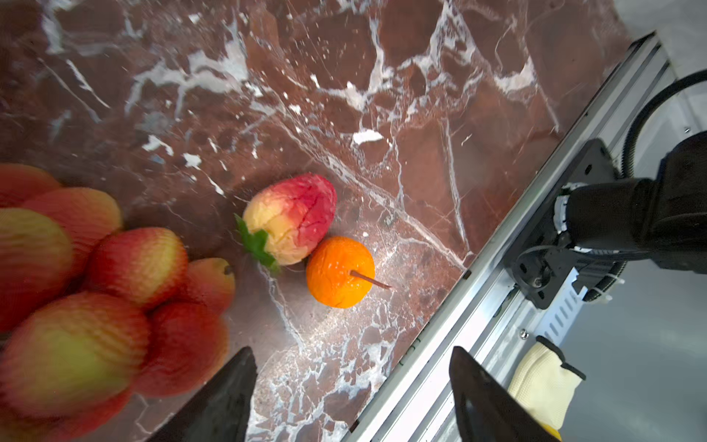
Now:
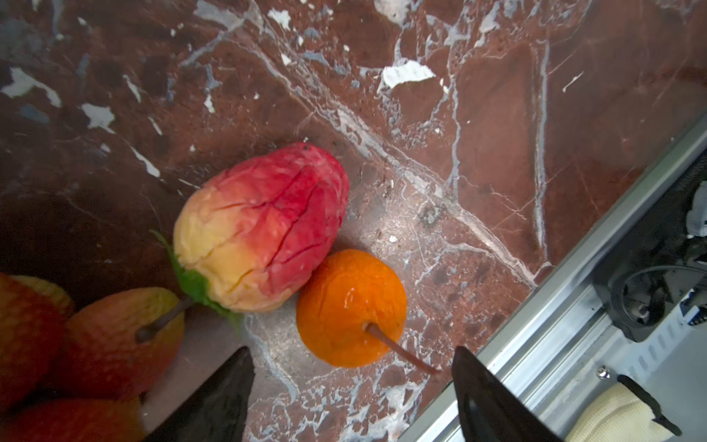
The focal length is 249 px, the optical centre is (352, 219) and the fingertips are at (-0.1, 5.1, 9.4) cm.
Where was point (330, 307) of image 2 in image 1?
[329, 261]
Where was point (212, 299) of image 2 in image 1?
[265, 250]
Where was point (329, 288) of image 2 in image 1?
[327, 251]
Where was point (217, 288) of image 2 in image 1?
[271, 240]
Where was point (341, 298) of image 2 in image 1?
[336, 255]
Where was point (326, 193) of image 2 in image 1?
[324, 198]
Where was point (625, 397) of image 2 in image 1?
[540, 350]
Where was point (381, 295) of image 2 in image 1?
[359, 255]
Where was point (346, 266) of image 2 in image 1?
[337, 240]
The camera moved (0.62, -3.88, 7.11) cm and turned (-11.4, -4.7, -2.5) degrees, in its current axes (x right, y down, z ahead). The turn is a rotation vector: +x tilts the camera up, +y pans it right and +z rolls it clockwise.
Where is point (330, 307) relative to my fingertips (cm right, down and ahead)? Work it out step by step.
Match in image 1: (329, 261)
Lens distortion: small
Corrected for the turn = (329, 261) rotated by (11.4, 4.7, 2.5) degrees = (349, 210)
Shift in y = 210 - 307 = -97 px
Pixels from centre = 210 - 219 = -9 px
Depth = (focal length * move down - pixels from centre * move ahead) / shift = (249 * (-3.88) - (-9) * 7.11) / (-97) = (-966.12 - (-63.99)) / (-97) = -902.13 / (-97) = 9.3 cm
Right of the camera ~ -0.8 cm
Down from the camera ~ 3.1 cm
Offset = (right, down, depth) - fingertips = (-0.8, 3.1, 9.3) - (-0.1, 5.1, 9.4) = (-0.7, -2.0, -0.1) cm
Between the fingers? no
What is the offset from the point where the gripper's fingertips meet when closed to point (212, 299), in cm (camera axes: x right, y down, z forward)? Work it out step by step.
Match in image 1: (265, 250)
Lens distortion: small
Corrected for the turn = (265, 250) rotated by (11.4, 4.7, 2.5) degrees = (287, 197)
Shift in y = 197 - 299 = -102 px
Pixels from centre = 197 - 219 = -22 px
Depth = (focal length * move down - pixels from centre * move ahead) / shift = (249 * (-3.88) - (-22) * 7.11) / (-102) = (-966.12 - (-156.42)) / (-102) = -809.7 / (-102) = 7.9 cm
Right of the camera ~ -4.5 cm
Down from the camera ~ 2.4 cm
Offset = (right, down, depth) - fingertips = (-4.5, 2.4, 7.9) - (-0.1, 5.1, 9.4) = (-4.4, -2.7, -1.5) cm
Between the fingers? no
